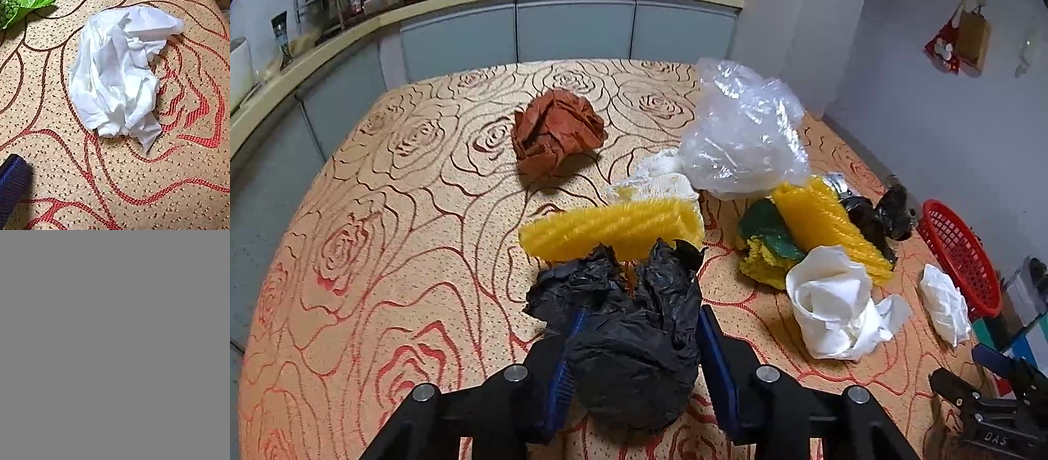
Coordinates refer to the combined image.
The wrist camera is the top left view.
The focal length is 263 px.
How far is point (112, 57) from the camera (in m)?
0.109
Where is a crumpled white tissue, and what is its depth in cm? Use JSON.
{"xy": [123, 68], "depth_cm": 11.2}
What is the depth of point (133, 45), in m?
0.127
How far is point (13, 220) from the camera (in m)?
0.097
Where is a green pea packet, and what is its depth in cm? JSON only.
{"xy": [17, 0], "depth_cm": 16.8}
